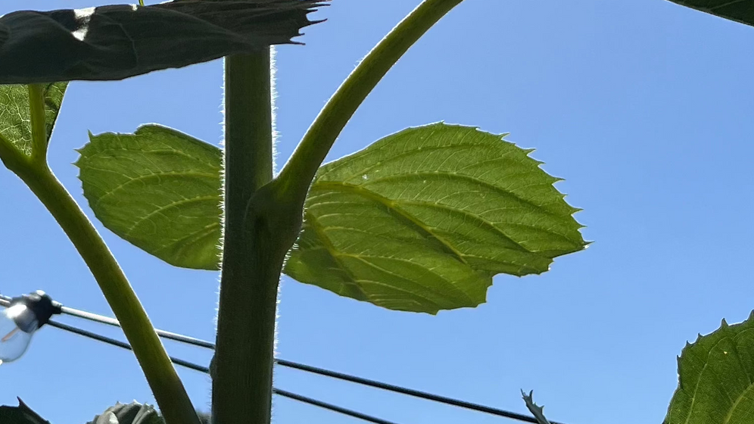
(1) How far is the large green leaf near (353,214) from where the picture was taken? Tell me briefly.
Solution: From the viewpoint of this photo, the large green leaf near (353,214) is 83.7 cm away.
